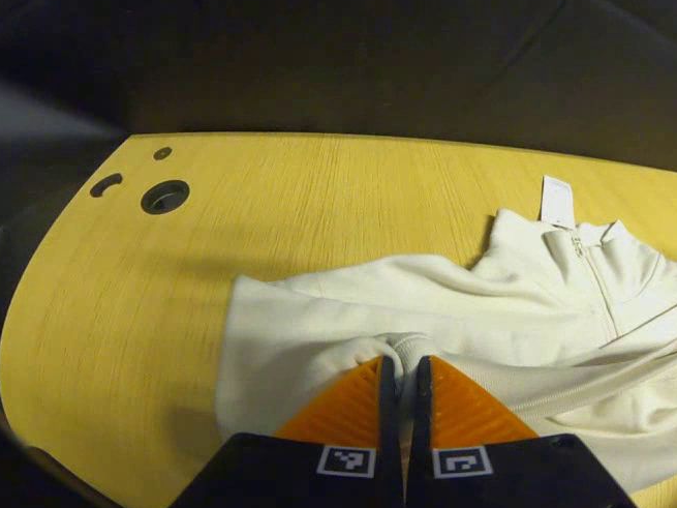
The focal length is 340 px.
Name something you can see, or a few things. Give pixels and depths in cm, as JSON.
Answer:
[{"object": "cream garment", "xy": [532, 321], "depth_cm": 20.8}, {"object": "wooden worktop", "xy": [181, 290], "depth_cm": 23.4}]

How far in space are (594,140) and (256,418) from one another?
0.48 m

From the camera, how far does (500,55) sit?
0.752 feet

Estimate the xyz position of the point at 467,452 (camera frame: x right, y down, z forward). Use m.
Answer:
(0.029, 0.061, 0.068)

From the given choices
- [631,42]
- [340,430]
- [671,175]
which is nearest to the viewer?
[340,430]

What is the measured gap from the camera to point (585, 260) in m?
0.24

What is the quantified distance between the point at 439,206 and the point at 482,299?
11.6 centimetres

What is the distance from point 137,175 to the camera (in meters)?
0.33

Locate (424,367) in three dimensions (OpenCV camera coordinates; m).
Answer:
(0.033, 0.055, 0.128)

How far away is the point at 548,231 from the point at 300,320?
235 millimetres

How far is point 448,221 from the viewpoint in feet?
0.93

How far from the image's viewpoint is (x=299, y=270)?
0.25 m

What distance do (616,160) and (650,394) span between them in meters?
0.40

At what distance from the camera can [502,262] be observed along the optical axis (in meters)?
0.24

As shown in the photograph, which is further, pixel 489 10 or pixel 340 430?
pixel 489 10

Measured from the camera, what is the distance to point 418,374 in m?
0.13

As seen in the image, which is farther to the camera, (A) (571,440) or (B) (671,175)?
(B) (671,175)

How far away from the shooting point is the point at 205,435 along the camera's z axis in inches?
6.63
